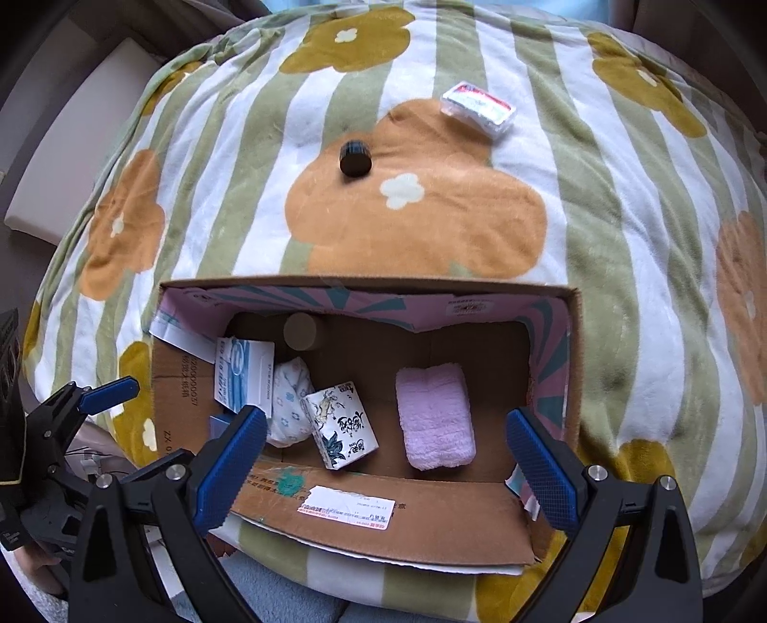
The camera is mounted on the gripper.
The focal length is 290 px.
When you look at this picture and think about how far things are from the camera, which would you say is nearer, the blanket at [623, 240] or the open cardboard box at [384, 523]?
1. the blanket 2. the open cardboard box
2.
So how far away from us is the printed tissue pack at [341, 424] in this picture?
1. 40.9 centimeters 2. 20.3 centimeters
2.
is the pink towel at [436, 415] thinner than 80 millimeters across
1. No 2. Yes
2.
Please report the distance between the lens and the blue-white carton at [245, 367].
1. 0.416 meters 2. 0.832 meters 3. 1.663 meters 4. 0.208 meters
4.
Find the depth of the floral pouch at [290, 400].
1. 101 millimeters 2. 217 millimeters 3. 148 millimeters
2.
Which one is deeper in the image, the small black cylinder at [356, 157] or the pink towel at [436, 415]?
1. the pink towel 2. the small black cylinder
2.
